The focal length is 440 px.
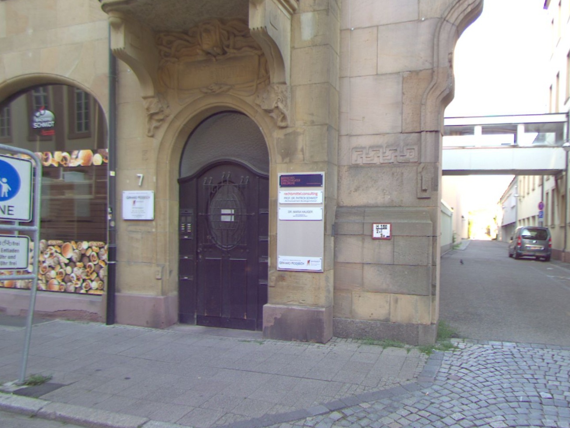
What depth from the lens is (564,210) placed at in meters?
20.0

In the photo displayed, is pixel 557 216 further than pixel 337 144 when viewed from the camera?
Yes

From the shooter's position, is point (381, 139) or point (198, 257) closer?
point (381, 139)

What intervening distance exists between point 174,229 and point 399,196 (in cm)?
335

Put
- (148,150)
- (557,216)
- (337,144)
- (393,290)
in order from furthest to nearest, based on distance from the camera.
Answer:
1. (557,216)
2. (148,150)
3. (337,144)
4. (393,290)

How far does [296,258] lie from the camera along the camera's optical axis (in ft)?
18.1

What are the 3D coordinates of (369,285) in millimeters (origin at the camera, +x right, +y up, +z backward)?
(1064, -859, -5371)

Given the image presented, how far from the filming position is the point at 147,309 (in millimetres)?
6387

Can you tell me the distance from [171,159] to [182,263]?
148 cm

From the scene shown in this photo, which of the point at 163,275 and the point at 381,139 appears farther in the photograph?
the point at 163,275

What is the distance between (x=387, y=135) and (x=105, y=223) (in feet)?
13.4

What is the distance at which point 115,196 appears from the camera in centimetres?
674

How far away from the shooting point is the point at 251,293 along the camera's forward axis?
6.12 meters

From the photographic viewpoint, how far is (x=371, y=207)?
18.1 ft

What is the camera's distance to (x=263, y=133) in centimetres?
579

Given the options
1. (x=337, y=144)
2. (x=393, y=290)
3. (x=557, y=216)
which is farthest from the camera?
(x=557, y=216)

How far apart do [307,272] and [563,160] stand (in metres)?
20.3

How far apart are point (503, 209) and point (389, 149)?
207 ft

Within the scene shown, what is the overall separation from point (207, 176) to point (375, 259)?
268 cm

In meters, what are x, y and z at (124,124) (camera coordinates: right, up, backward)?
(-2.27, 1.22, -6.67)

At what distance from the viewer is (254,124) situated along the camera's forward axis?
592cm

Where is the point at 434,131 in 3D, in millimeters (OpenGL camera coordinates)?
(1847, 981, -5289)

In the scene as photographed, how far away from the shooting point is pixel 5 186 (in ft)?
14.8
